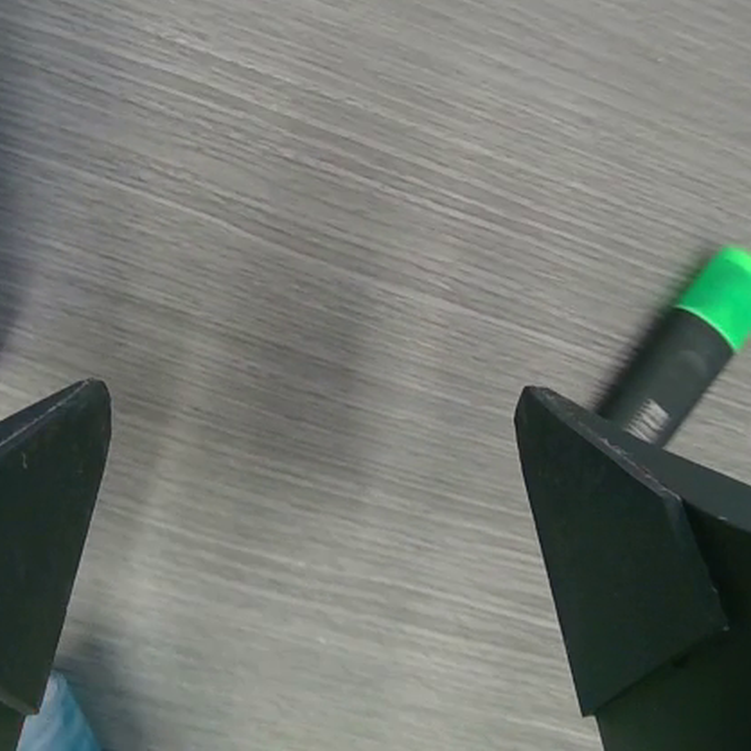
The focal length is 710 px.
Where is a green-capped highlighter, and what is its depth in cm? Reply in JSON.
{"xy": [724, 302], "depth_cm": 24.9}
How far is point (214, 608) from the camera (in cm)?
22.0
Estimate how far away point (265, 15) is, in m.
0.247
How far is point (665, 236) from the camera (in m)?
0.266
